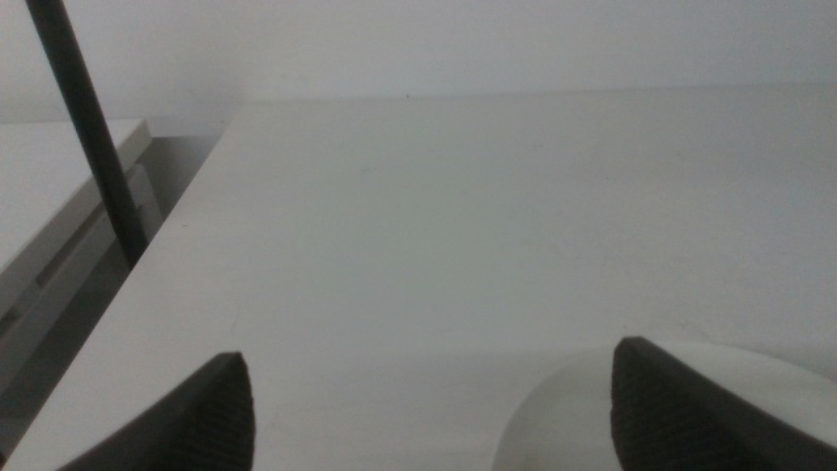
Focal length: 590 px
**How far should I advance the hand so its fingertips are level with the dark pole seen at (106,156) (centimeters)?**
Close to 30.0 centimeters.

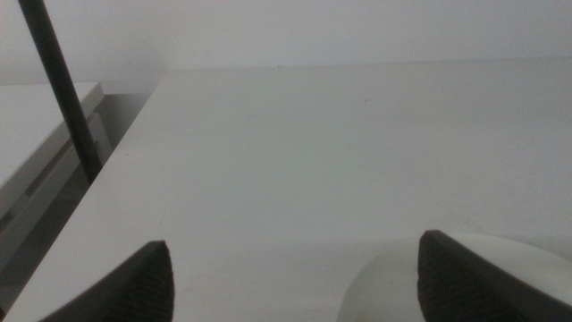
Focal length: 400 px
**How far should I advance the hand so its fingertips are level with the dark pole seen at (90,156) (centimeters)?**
Close to 30.9 centimeters.

